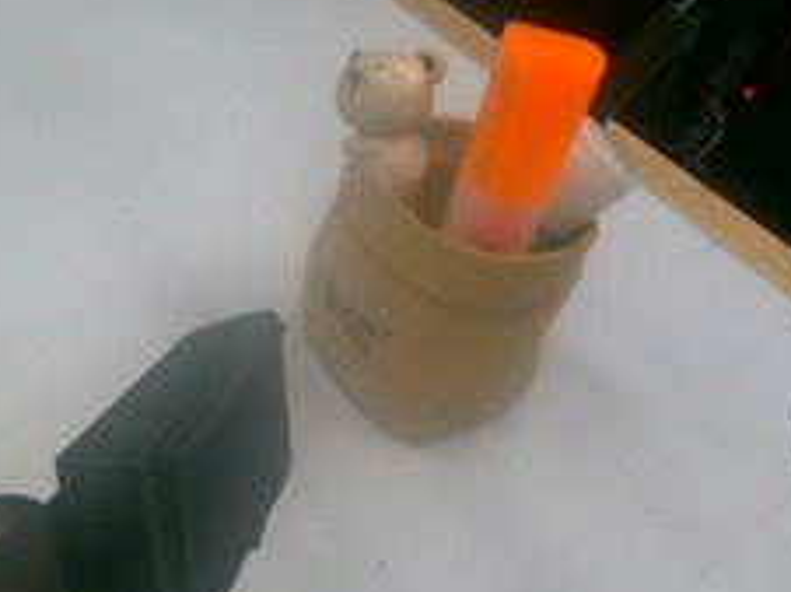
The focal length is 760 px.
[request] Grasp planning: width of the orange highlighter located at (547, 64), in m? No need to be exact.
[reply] 0.02 m
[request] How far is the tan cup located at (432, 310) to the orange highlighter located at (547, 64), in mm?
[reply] 73 mm
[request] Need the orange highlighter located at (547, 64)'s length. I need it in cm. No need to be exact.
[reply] 6 cm
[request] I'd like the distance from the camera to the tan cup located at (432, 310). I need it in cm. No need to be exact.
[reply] 21 cm
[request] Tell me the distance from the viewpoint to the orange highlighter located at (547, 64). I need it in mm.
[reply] 170 mm
